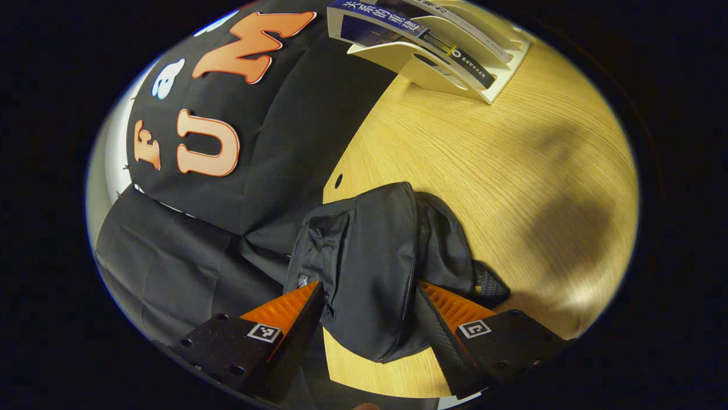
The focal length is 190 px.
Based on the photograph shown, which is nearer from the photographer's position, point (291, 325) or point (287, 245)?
point (291, 325)

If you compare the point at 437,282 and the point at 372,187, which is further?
the point at 372,187

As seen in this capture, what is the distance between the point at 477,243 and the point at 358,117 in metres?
0.604

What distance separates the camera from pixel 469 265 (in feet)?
0.426

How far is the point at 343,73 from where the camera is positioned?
17.71 inches

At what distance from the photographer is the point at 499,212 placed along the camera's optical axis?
0.141 m

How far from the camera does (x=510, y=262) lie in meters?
0.113

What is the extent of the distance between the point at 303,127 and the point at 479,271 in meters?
0.650

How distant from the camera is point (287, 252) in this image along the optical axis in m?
1.021

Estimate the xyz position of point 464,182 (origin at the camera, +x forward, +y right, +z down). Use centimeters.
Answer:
(18.8, 11.5, -3.0)

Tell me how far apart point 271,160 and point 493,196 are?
70.4cm

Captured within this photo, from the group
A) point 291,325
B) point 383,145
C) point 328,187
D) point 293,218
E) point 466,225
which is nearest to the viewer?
point 291,325

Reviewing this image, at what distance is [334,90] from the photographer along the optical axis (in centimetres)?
49.2

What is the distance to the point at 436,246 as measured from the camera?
0.149 m

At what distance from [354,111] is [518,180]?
0.585 m

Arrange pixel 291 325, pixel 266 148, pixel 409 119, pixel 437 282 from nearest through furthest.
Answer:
pixel 291 325, pixel 437 282, pixel 409 119, pixel 266 148

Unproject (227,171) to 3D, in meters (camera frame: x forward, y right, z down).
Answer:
(0.602, -0.568, -0.164)

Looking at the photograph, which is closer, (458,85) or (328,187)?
(458,85)

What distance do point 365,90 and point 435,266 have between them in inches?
24.75

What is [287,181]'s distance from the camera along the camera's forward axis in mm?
719

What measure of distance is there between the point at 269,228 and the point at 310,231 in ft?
2.067

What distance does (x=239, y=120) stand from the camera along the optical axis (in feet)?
1.529

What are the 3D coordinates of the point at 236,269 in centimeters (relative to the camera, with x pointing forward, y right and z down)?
(69.5, -62.3, 35.9)
